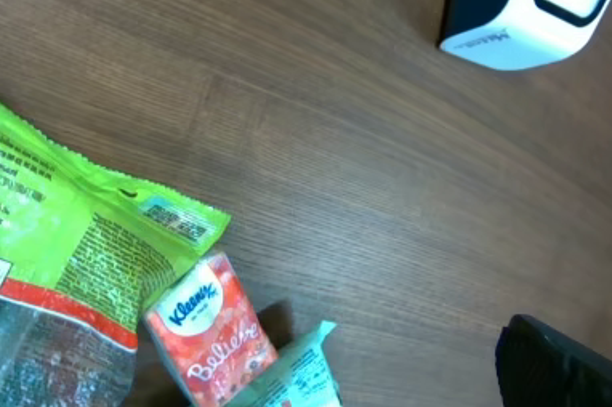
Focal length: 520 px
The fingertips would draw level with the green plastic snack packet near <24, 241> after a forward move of 101 millimetres.
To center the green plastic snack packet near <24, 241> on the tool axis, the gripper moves 86 millimetres to the left and 48 millimetres down.
